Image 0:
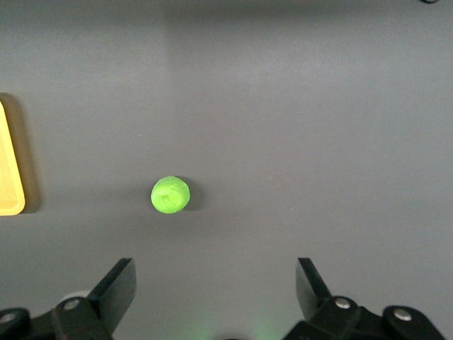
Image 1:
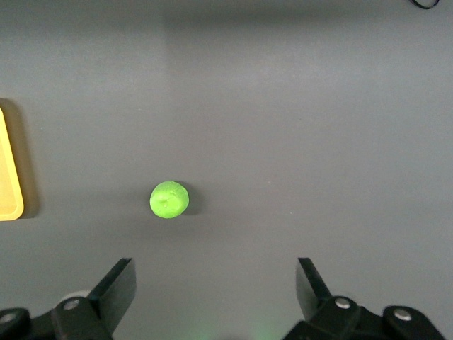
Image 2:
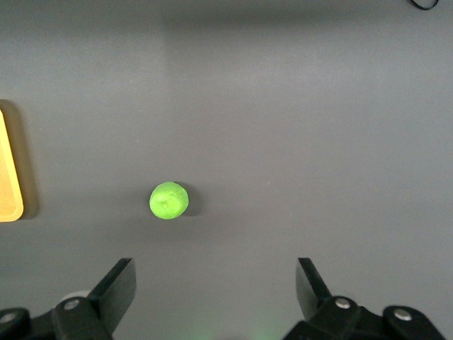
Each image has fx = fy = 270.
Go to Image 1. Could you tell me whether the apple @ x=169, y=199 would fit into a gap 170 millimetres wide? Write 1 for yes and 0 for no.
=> 1
